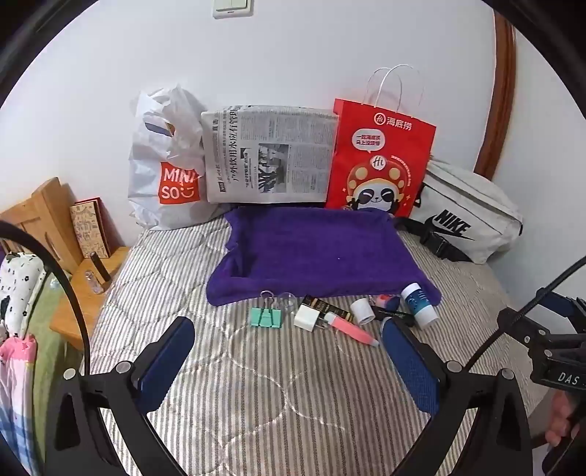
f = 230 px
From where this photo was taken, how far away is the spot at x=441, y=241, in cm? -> 43.6 centimetres from the camera.
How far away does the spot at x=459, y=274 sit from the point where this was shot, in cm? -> About 41.3 centimetres from the camera.
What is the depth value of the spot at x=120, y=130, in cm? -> It's roughly 41.8 centimetres from the lens.
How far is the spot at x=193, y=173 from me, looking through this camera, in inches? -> The spot at x=193, y=173 sits about 14.5 inches away.
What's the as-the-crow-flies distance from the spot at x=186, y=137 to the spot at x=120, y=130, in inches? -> ~13.5 inches
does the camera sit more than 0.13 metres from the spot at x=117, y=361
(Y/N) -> Y
